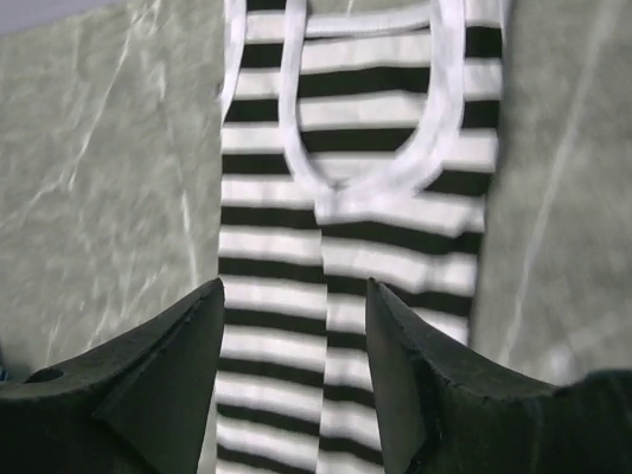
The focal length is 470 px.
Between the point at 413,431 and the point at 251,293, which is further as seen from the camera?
the point at 251,293

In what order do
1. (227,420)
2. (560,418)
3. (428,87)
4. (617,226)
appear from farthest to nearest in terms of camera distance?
1. (227,420)
2. (428,87)
3. (617,226)
4. (560,418)

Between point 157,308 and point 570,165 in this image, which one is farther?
point 157,308

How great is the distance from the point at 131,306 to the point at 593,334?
0.36 m

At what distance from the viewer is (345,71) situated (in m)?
0.30

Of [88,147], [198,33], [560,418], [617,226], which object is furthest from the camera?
[88,147]

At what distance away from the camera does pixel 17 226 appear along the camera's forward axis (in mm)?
483

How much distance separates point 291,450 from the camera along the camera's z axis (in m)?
0.35

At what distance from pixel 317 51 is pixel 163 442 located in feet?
0.92

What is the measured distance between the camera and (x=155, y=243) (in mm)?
396

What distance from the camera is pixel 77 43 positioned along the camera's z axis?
1.360ft

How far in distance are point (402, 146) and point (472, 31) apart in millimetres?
76

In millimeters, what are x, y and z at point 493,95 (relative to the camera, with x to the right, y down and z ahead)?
(102, -81, 266)

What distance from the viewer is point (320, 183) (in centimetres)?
32.1

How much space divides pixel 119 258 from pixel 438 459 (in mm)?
405

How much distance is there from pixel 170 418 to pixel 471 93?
0.807 ft

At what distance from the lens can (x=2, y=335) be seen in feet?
1.68

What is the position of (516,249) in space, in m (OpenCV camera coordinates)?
(0.116, 0.007, 0.270)

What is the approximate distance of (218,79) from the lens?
0.35m

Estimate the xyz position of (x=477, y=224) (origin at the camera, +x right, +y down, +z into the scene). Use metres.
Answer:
(0.096, -0.007, 0.279)

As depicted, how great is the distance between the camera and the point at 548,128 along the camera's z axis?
10.11 inches

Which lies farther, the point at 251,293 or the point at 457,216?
the point at 251,293

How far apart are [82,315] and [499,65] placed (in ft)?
1.37
